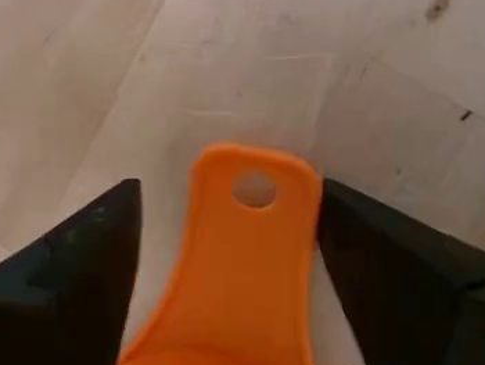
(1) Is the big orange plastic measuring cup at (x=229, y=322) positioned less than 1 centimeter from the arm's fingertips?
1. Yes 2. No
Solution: 2. No
